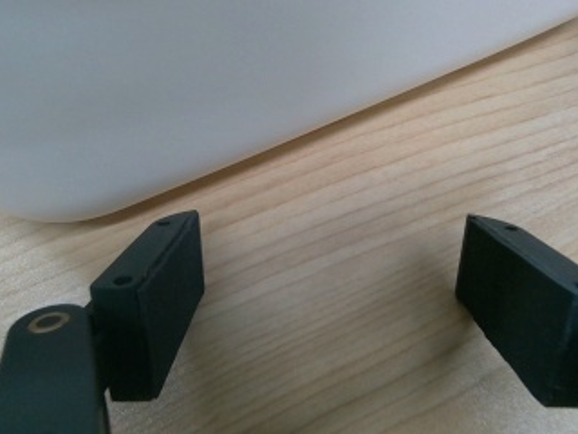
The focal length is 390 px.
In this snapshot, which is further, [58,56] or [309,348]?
[309,348]

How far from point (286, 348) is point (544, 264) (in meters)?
0.061

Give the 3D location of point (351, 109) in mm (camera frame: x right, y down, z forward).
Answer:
(19, -32, 118)

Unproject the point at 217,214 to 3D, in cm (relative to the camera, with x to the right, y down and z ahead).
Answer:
(-2.2, -0.1, 11.9)

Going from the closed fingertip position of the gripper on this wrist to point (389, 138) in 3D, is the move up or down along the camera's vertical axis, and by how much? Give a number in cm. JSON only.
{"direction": "up", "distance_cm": 3.4}

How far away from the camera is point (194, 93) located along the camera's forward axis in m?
0.081

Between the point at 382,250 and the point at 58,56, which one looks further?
the point at 382,250

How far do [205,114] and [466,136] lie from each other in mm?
92

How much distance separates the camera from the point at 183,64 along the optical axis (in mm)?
76

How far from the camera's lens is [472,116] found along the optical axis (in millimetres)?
138

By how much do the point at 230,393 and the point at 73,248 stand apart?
6.1cm

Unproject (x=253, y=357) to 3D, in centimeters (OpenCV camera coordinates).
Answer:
(-0.9, 3.5, 9.9)

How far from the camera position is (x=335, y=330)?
0.102 metres

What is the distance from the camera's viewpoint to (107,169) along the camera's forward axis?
0.086 meters

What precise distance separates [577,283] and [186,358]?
0.085m

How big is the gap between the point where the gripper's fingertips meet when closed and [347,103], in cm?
4.1

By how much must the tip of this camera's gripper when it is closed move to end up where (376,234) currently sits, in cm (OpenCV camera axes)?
(1.5, -0.3, 0.2)

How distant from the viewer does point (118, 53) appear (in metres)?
0.069

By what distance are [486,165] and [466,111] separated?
2.4 centimetres

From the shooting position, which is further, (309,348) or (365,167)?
(365,167)

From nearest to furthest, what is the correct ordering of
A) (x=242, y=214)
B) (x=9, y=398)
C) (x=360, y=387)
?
(x=9, y=398)
(x=360, y=387)
(x=242, y=214)

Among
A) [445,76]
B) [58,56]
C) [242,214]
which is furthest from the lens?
[445,76]

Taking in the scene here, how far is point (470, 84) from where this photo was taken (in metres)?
0.146

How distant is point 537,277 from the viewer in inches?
2.66

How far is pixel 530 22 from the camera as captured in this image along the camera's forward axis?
5.35 inches

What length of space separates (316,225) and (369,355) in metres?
0.039

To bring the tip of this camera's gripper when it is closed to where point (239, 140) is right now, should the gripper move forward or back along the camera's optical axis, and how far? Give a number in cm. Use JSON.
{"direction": "back", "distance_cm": 1.7}
